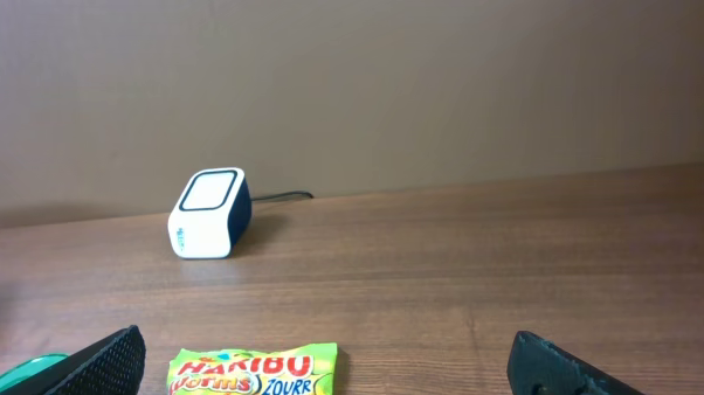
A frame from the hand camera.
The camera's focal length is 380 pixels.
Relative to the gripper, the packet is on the left.
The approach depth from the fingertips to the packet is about 127 millimetres.
